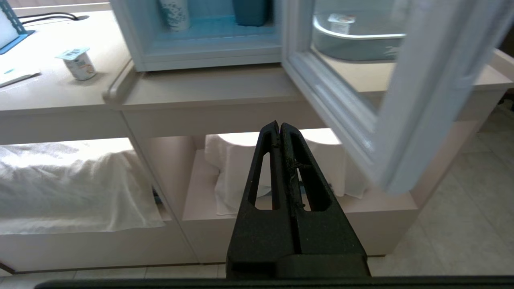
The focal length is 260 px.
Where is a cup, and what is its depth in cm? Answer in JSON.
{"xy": [78, 64], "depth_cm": 60.3}
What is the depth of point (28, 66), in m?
0.695
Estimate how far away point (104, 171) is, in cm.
85.8
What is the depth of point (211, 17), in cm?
73.0
